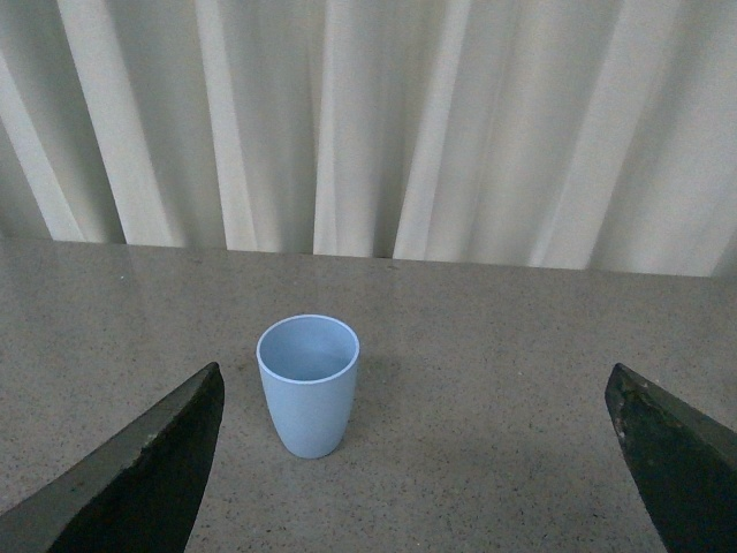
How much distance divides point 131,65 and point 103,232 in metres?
0.277

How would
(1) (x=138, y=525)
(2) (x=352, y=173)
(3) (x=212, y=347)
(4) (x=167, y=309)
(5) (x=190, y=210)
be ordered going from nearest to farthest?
(1) (x=138, y=525)
(3) (x=212, y=347)
(4) (x=167, y=309)
(2) (x=352, y=173)
(5) (x=190, y=210)

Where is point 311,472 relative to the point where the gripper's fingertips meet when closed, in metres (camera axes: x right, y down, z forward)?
(-0.055, 0.134, 0.274)

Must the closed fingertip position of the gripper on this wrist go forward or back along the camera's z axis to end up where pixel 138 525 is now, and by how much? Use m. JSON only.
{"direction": "back", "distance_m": 0.032}

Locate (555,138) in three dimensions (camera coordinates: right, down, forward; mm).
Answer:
(243, -187, 592)

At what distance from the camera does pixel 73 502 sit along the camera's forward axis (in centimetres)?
6.1

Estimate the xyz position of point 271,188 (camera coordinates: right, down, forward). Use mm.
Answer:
(-135, -132, 641)

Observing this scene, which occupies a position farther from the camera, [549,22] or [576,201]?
[576,201]

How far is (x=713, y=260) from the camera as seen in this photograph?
0.684 meters

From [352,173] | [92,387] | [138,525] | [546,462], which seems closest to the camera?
[138,525]

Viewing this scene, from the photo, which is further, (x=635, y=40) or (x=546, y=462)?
(x=635, y=40)

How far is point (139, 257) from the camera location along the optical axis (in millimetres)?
661

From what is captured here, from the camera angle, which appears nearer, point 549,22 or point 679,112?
point 549,22

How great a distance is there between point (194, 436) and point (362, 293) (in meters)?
0.523

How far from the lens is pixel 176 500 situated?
0.080 m

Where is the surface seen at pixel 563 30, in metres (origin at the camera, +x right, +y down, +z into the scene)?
(0.222, -0.287, 0.517)

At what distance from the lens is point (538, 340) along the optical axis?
21.04 inches

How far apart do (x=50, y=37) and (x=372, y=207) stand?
44.4 cm

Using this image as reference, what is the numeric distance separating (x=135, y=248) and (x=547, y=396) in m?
0.598

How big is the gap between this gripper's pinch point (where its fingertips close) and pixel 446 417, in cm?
35.1

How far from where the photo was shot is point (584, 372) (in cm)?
49.1

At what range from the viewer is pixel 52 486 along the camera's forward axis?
0.064m

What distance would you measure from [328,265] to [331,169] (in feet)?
0.455

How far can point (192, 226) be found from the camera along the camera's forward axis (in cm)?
70.2

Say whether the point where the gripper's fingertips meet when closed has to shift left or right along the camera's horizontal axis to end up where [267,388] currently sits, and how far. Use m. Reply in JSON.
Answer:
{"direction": "left", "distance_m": 0.083}

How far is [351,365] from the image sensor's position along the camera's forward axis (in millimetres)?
337

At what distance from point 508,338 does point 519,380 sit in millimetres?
71
